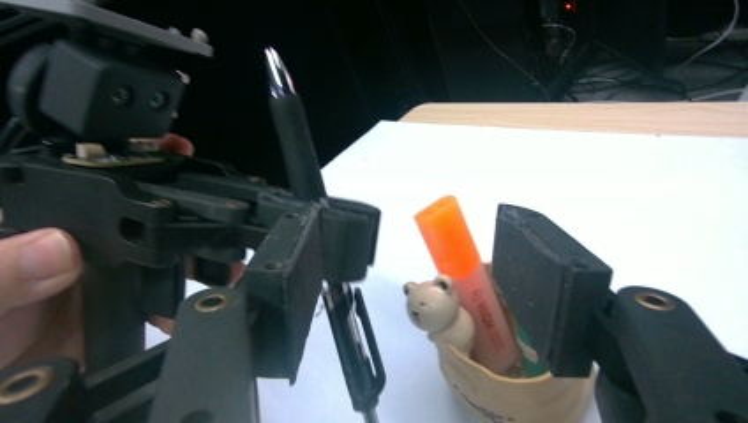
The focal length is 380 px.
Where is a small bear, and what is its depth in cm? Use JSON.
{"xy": [438, 314], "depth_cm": 18.3}
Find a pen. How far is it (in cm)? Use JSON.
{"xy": [440, 219], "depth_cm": 18.9}
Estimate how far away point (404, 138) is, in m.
0.568
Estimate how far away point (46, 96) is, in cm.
13.3
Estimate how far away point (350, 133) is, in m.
1.640
